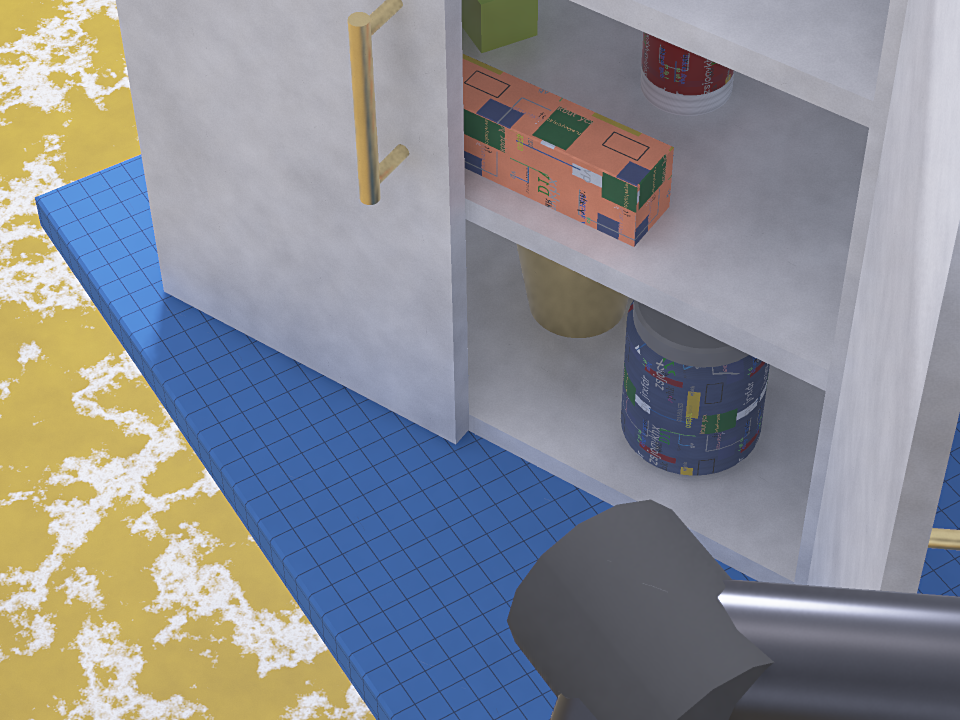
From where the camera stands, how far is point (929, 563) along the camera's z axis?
127.8cm

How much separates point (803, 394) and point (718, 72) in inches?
8.74

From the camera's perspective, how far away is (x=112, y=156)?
250.7 centimetres

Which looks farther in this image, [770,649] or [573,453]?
[573,453]

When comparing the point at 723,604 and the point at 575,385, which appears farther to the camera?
the point at 575,385

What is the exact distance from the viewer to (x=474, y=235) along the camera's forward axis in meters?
1.430

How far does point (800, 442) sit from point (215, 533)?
960 mm

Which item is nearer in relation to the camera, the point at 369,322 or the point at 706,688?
the point at 706,688

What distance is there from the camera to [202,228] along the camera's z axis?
1.342 m

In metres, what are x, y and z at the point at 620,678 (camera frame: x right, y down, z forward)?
(0.042, 0.096, 0.681)

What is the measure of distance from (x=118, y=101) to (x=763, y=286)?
1.539 meters

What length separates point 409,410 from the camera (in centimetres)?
133.9

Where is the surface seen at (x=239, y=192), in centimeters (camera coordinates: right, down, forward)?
(-13.8, -9.6, 129.3)

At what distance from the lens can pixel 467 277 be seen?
4.612 feet

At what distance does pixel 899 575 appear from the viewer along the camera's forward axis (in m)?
0.858

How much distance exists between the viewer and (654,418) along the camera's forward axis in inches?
49.93

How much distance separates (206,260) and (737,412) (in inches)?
13.30
